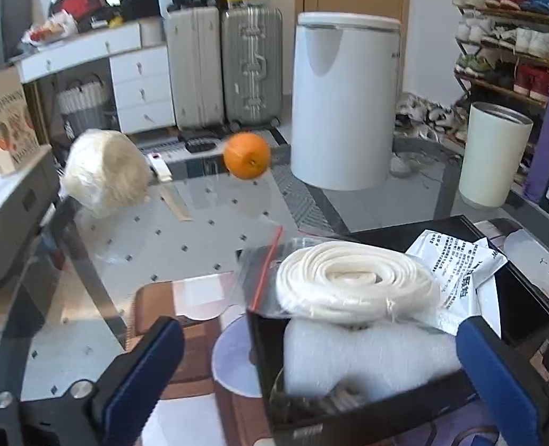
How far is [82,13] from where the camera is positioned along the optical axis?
144.2 cm

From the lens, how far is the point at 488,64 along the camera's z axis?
135.7 centimetres

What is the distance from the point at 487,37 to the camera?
46.96 inches

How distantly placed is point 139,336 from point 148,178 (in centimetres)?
26.7

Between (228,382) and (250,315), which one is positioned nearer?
(250,315)

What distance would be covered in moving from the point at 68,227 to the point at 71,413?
398 mm

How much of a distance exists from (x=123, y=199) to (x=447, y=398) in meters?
0.398

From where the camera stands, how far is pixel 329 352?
5.04 inches

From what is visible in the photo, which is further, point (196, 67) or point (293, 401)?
point (196, 67)

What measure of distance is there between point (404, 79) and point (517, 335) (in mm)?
2764

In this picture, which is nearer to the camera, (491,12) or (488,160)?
(488,160)

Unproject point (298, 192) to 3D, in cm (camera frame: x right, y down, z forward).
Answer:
(3.1, -4.0, 42.1)

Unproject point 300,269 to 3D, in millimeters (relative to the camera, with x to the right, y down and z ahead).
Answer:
(13, 23, 160)

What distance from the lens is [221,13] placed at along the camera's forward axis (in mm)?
1565

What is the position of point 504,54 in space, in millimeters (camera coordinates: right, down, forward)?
(1195, -927, 1256)

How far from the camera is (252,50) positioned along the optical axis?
1.657 meters

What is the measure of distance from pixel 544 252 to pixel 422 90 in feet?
7.831

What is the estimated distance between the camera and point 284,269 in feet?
0.529

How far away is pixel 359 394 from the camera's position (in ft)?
0.474

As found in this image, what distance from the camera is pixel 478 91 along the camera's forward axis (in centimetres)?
153.6

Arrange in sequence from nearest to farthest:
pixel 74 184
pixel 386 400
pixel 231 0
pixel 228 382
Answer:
pixel 386 400 < pixel 228 382 < pixel 74 184 < pixel 231 0

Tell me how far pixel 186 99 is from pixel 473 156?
1.726 m

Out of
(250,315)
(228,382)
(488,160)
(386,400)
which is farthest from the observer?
(488,160)
